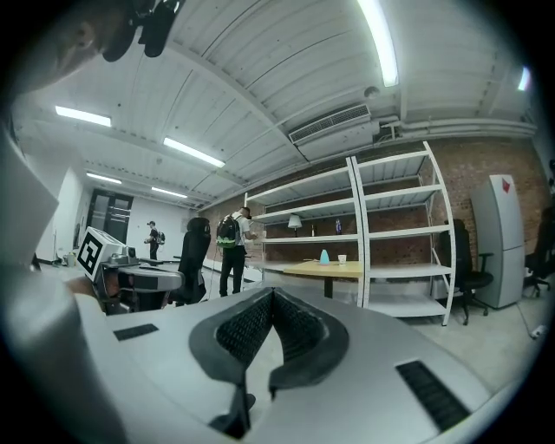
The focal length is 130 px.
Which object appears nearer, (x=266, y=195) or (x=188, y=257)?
(x=188, y=257)

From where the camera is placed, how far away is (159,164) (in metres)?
2.589

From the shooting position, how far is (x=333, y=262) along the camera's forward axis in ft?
4.268

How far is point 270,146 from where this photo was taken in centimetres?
244.6

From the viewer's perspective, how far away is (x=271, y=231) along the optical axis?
2.892m

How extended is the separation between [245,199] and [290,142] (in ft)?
4.488

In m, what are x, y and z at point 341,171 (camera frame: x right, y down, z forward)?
(0.849, -0.665, 1.491)

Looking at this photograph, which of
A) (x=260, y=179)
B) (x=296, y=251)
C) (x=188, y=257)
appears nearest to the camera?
(x=188, y=257)

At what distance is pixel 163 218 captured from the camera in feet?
15.505

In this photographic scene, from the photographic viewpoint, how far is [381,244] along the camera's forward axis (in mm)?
1579

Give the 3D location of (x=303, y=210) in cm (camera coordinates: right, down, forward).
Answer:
(40.9, -18.4, 176.7)

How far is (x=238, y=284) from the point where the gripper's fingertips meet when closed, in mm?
2042

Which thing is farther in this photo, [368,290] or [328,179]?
[328,179]

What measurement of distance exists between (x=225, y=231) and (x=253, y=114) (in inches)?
71.96

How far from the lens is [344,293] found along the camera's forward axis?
5.619ft

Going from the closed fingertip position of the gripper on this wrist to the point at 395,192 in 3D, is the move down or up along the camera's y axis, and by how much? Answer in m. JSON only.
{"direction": "up", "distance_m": 0.389}

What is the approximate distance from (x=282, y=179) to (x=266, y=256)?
1.819 meters

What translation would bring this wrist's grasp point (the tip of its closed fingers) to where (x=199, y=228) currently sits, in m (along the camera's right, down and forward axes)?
(-0.688, -0.009, 1.011)

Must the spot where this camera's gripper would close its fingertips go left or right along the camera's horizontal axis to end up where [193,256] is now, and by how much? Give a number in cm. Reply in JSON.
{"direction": "left", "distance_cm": 69.2}

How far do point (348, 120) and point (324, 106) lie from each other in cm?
42.5

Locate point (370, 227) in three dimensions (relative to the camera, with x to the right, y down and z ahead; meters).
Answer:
(1.462, 0.059, 1.725)

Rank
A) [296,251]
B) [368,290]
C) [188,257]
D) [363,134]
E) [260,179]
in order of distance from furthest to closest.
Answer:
1. [260,179]
2. [296,251]
3. [363,134]
4. [368,290]
5. [188,257]

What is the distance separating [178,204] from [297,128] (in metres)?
5.518

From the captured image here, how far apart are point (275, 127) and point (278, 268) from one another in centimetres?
214.8

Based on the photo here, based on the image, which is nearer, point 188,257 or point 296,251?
point 188,257

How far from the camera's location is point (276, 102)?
1.512 m

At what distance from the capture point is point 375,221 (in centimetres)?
169.4
